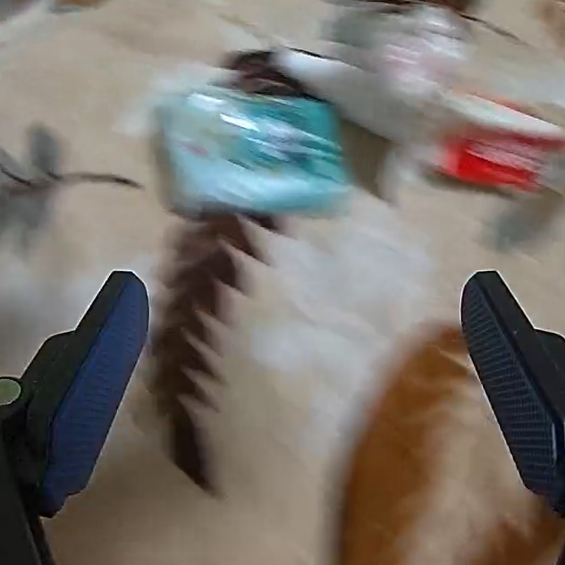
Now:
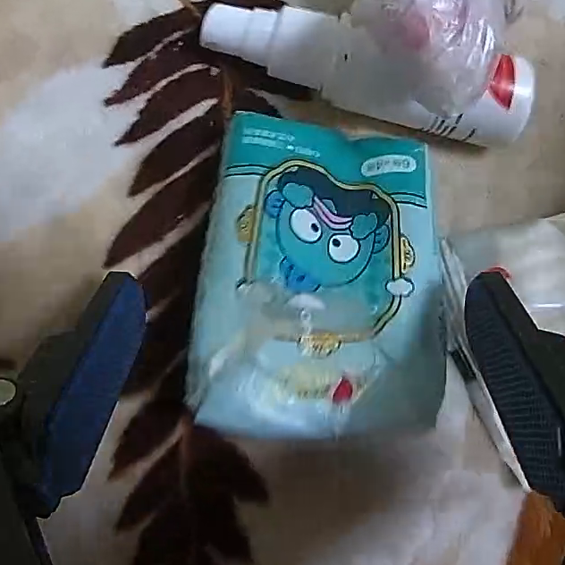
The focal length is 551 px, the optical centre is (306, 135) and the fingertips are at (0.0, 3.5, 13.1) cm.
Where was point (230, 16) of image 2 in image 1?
[295, 55]
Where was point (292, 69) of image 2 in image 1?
[322, 90]
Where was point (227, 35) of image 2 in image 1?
[291, 64]
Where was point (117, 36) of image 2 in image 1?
[228, 53]
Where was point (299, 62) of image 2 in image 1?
[327, 87]
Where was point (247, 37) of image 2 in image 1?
[301, 67]
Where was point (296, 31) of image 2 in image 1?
[329, 69]
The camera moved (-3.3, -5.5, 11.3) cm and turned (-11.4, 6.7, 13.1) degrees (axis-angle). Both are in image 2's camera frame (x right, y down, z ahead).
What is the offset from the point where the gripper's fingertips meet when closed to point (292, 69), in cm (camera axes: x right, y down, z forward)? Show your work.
Same point in image 1: (322, 90)
Lens distortion: small
With the camera's turn undone = (322, 90) rotated by (11.4, -6.7, -13.1) degrees = (233, -18)
Shift in y = -18 - 69 = -87 px
Pixels from centre = -18 - 135 = -153 px
Depth = (focal length * move down - pixels from centre * move ahead) / shift = (551 * (-5.5) - (-153) * 11.3) / (-87) = (-3030.5 - (-1728.9)) / (-87) = -1301.6 / (-87) = 15.0 cm
Right of the camera = (x - centre x) * depth / focal length = (292 - 306) * 15.0 / 551 = -0.4 cm
Down from the camera = (y - centre y) * depth / focal length = (69 - 135) * 15.0 / 551 = -1.8 cm
Offset = (right, down, depth) - fingertips = (-0.4, -1.8, 15.0) - (0.0, 3.5, 13.1) = (-0.4, -5.3, 1.9) cm
Would the fingertips close on that exact spot? no
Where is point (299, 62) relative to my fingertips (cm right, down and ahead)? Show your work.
Same point in image 1: (327, 87)
Lens distortion: small
With the camera's turn undone = (327, 87) rotated by (11.4, -6.7, -13.1) degrees = (238, -23)
Shift in y = -23 - 62 = -85 px
Pixels from centre = -23 - 135 = -158 px
Depth = (focal length * move down - pixels from centre * move ahead) / shift = (551 * (-5.5) - (-158) * 11.3) / (-85) = (-3030.5 - (-1785.4)) / (-85) = -1245.1 / (-85) = 14.6 cm
Right of the camera = (x - centre x) * depth / focal length = (299 - 306) * 14.6 / 551 = -0.2 cm
Down from the camera = (y - centre y) * depth / focal length = (62 - 135) * 14.6 / 551 = -1.9 cm
Offset = (right, down, depth) - fingertips = (-0.2, -1.9, 14.6) - (0.0, 3.5, 13.1) = (-0.2, -5.4, 1.5) cm
Would the fingertips close on that exact spot? no
